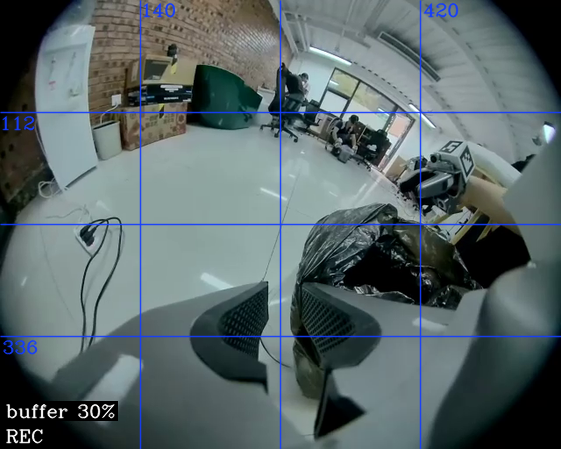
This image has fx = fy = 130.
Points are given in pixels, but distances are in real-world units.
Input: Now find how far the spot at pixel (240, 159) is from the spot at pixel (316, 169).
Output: approx. 0.779m
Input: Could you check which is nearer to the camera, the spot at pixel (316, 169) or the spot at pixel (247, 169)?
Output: the spot at pixel (247, 169)
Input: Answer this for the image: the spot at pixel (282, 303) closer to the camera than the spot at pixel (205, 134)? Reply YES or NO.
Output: YES
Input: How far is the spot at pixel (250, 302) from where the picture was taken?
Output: approx. 0.084m
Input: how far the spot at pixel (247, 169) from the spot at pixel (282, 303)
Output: approx. 0.787m
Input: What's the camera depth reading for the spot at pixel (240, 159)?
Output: approx. 0.918m
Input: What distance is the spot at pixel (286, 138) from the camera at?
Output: approx. 2.102m
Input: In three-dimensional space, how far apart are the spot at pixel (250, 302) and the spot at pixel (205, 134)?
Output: approx. 1.608m
